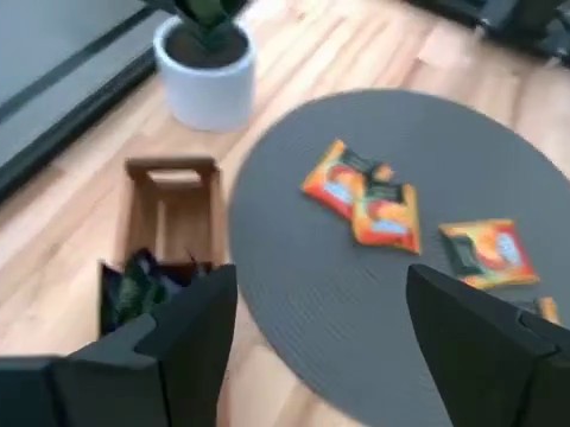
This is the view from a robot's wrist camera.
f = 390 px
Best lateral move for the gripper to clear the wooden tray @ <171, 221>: right.
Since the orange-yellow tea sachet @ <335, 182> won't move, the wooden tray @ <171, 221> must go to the right in the image to meet it.
